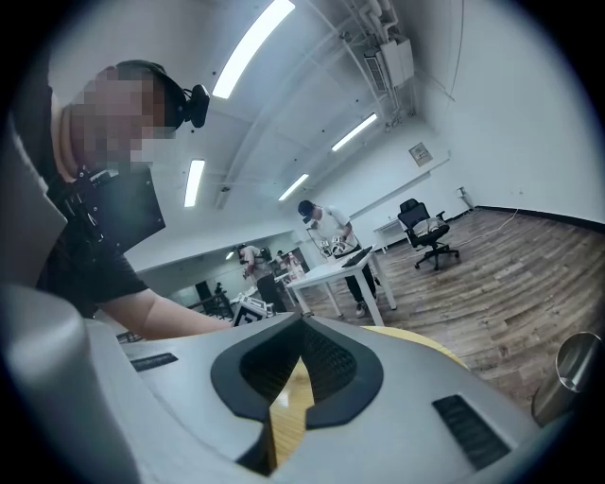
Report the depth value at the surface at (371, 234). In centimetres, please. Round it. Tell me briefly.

From the viewpoint of this photo, the surface at (371, 234) is 447 centimetres away.

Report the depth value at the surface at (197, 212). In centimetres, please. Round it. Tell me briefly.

From the viewpoint of this photo, the surface at (197, 212) is 378 centimetres away.

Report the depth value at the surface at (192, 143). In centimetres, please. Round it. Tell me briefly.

From the viewpoint of this photo, the surface at (192, 143) is 209 centimetres away.

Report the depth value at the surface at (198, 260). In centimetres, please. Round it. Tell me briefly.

From the viewpoint of this photo, the surface at (198, 260) is 658 centimetres away.

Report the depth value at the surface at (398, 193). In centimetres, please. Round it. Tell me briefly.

From the viewpoint of this photo, the surface at (398, 193) is 368 centimetres away.

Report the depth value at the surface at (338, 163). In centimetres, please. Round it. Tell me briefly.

From the viewpoint of this photo, the surface at (338, 163) is 448 centimetres away.

